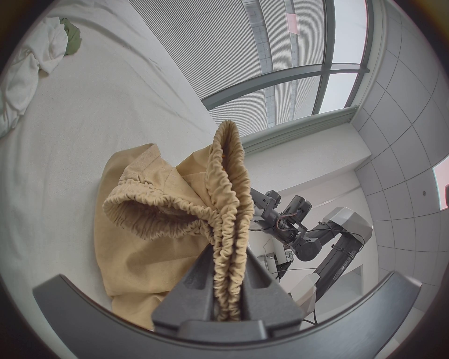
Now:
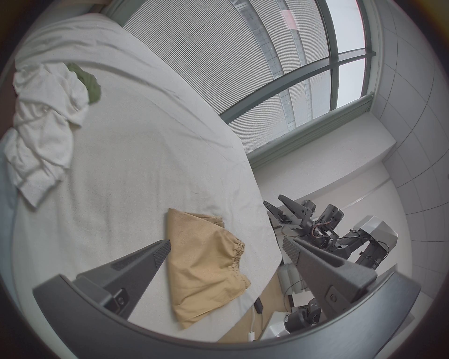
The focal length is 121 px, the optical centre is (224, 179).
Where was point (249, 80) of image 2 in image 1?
[237, 70]
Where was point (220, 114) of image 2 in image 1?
[202, 99]
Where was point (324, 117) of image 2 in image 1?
[305, 120]
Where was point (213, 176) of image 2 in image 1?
[184, 155]
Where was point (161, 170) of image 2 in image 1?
[122, 134]
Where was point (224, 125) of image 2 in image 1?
[204, 111]
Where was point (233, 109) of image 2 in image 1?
[215, 97]
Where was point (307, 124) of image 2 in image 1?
[287, 124]
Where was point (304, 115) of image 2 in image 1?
[286, 114]
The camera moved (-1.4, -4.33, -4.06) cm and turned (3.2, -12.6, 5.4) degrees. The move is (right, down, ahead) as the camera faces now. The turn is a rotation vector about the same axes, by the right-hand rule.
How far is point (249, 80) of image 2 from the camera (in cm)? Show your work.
In image 1: (237, 70)
Lens distortion: too large to triangulate
Estimated depth ~ 101.5 cm
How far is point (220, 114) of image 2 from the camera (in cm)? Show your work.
In image 1: (202, 99)
Lens distortion: too large to triangulate
Estimated depth ~ 132.2 cm
